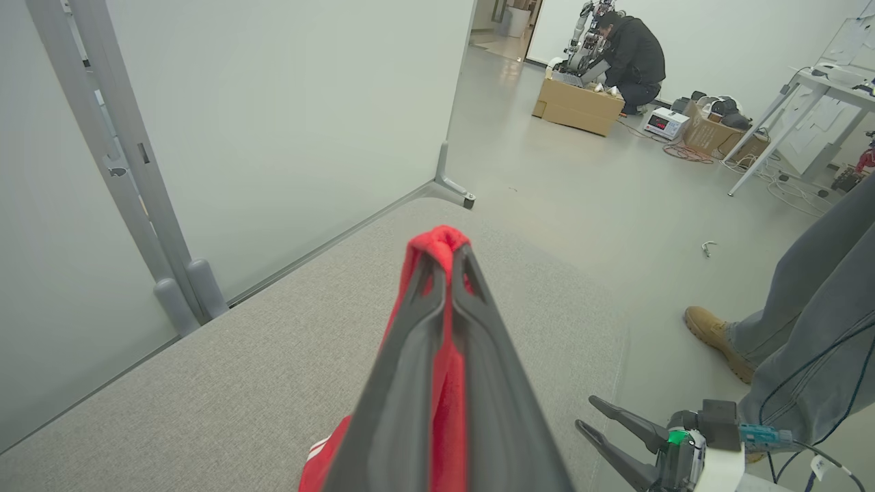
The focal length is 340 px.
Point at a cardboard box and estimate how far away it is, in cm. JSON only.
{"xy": [577, 106], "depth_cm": 251.4}
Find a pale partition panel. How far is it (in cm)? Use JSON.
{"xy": [273, 122], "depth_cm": 66.9}
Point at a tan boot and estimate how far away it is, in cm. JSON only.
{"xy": [714, 334], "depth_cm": 102.6}
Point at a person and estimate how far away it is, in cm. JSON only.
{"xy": [633, 55], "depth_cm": 293.4}
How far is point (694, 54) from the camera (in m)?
2.974
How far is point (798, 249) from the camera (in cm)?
77.0
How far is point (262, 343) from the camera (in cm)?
42.5
